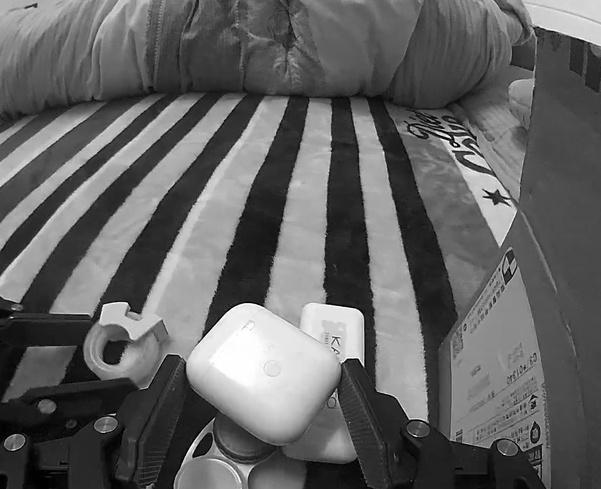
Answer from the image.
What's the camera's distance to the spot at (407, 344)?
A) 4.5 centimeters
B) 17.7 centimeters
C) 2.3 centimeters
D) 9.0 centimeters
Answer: B)
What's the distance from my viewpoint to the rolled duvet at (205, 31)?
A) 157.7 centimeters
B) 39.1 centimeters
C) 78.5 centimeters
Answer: B)
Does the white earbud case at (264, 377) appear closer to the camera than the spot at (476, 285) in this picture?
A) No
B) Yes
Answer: B)
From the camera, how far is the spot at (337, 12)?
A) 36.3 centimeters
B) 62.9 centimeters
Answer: A)
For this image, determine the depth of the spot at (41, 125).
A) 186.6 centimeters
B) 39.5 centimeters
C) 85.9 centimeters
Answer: B)
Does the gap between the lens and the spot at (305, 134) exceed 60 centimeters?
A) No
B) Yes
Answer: A)
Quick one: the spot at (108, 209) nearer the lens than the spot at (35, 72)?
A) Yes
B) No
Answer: A)
